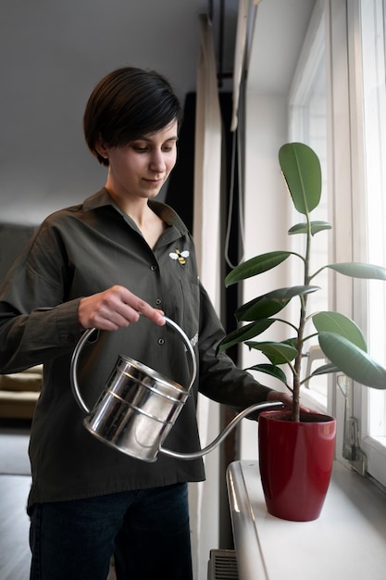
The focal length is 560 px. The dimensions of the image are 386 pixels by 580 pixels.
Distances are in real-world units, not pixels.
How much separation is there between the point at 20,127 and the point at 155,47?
45.6 inches

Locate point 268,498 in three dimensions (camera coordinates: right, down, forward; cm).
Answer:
(12, 32, 85)

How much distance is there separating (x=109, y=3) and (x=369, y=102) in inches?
72.7

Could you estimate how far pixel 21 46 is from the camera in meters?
3.06

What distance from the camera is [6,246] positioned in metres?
3.67

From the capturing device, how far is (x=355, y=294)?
3.80 feet

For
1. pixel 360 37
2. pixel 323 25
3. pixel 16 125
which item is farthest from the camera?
pixel 16 125

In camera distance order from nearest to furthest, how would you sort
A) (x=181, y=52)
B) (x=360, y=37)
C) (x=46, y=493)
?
(x=46, y=493) → (x=360, y=37) → (x=181, y=52)

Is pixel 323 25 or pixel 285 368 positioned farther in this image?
pixel 285 368

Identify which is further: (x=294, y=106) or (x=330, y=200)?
(x=294, y=106)

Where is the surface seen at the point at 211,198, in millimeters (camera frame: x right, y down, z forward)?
(75, -369, 2252)

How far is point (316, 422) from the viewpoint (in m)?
0.79

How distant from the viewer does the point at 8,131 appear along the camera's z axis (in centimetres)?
368

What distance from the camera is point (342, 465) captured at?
1.23 meters

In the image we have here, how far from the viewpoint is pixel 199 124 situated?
7.90 feet

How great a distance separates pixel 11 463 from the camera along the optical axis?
3717 mm

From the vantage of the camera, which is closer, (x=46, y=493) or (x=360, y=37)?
(x=46, y=493)

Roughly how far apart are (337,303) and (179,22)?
2.06 meters

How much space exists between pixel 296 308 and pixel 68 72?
210 cm

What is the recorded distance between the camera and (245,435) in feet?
6.98

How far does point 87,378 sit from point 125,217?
1.02ft

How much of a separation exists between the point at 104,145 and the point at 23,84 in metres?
2.70

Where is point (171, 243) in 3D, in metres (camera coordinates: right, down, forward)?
(-0.04, -0.10, 1.15)
